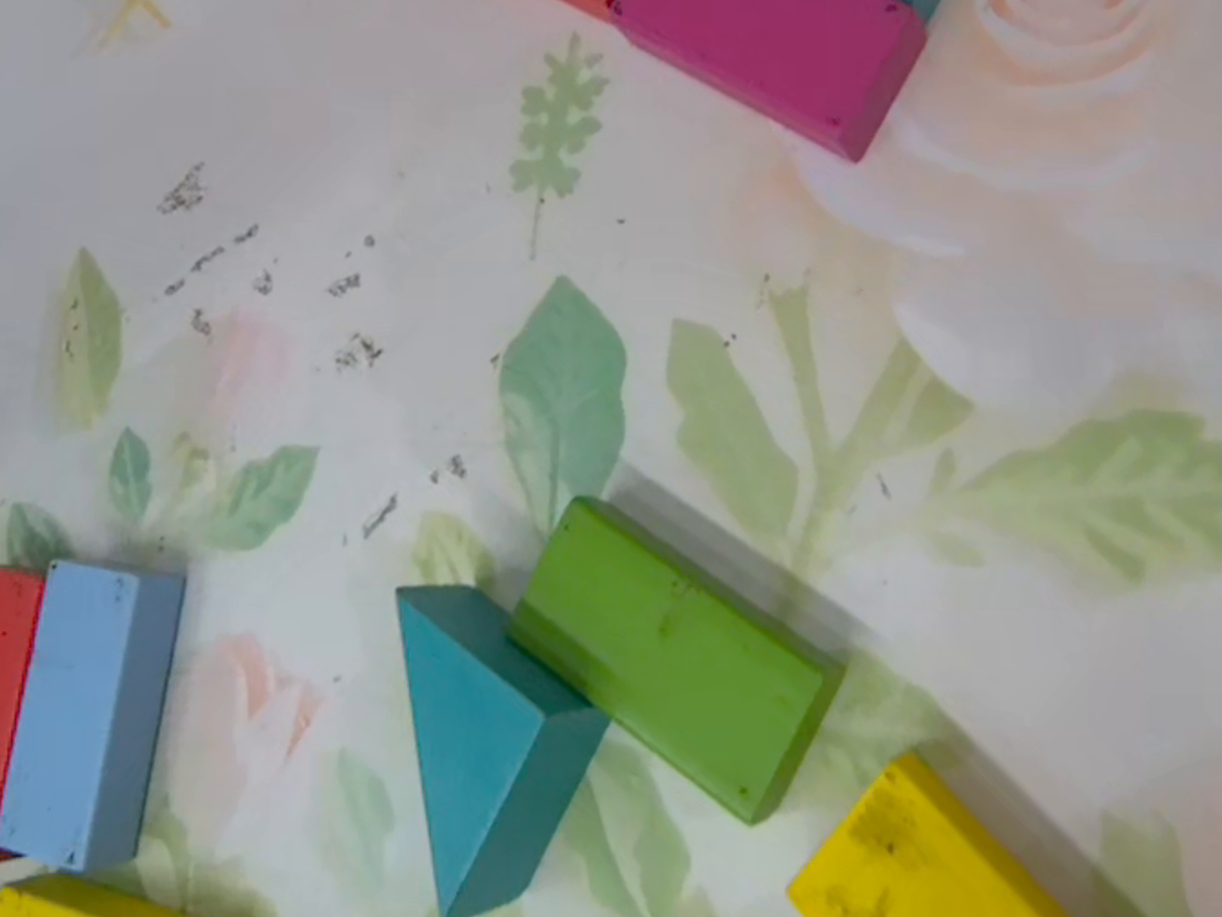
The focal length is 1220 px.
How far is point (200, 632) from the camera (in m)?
0.284
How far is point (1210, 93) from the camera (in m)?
0.226
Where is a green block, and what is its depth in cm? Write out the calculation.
Position in the image: (635, 630)
Edge pixels: (539, 566), (805, 753)
Apparent size = sqrt((805 - 539)^2 + (753 - 566)^2) = 325 px
True size ≈ 6.1 cm
Depth = focal length * true size / apparent size = 1220 * 6.1 / 325 = 22.9 cm
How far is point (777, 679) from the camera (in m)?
0.220
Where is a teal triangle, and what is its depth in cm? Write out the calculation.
Position in the image: (502, 721)
Edge pixels: (416, 757), (602, 732)
Apparent size = sqrt((602 - 416)^2 + (757 - 732)^2) = 188 px
True size ≈ 3.4 cm
Depth = focal length * true size / apparent size = 1220 * 3.4 / 188 = 22.1 cm
